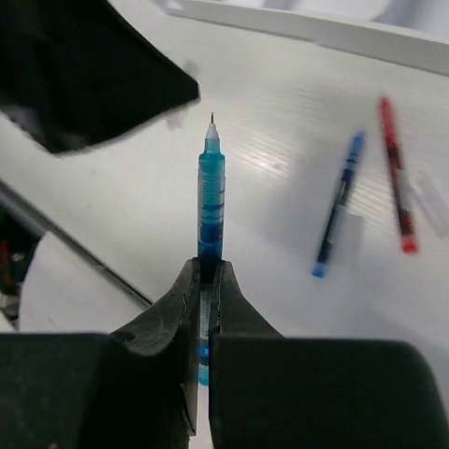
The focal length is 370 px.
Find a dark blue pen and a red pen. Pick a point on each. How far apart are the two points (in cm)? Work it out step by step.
Dark blue pen: at (343, 189), depth ≈ 28.0 cm
Red pen: at (398, 173), depth ≈ 26.3 cm
Offset in the image plane ≈ 3.5 cm
Depth offset = 28.0 - 26.3 = 1.7 cm
Straight-line distance = √(offset in the image plane² + depth offset²) = √(3.5² + 1.7²) = 3.9 cm
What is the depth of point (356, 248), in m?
0.273
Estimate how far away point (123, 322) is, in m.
0.386
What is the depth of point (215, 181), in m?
0.132
